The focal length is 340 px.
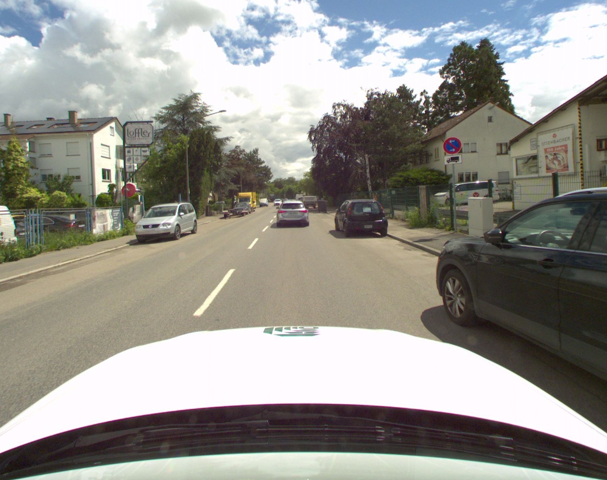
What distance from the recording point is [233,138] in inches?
1512

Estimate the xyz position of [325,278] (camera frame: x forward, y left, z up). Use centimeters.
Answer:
(660, -40, -69)

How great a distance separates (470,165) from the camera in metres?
32.5

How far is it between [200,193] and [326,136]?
19.7 meters

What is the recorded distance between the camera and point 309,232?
15.2 m

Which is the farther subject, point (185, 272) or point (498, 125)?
point (498, 125)

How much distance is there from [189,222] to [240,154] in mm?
52798

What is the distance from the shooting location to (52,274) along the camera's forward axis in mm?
8090

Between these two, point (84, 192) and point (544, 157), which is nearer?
point (544, 157)

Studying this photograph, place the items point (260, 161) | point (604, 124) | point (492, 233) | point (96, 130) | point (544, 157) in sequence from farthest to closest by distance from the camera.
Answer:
point (260, 161)
point (96, 130)
point (544, 157)
point (604, 124)
point (492, 233)

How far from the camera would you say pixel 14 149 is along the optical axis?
30.0m

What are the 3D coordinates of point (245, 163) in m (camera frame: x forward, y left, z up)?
(63.74, 11.38, 14.62)

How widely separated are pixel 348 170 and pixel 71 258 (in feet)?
104

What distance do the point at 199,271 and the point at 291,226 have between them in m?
11.4

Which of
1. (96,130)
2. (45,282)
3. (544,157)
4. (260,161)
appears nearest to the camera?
(45,282)

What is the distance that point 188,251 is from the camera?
10.6 meters

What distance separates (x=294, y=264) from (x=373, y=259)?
1.99 metres

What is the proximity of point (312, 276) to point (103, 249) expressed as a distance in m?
9.45

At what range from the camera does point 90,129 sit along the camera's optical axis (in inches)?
1360

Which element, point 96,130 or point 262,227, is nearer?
point 262,227

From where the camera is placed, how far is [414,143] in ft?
122

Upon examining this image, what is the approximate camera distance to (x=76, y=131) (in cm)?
3448

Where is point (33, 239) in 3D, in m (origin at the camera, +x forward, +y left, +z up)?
(11.31, 9.36, 0.00)
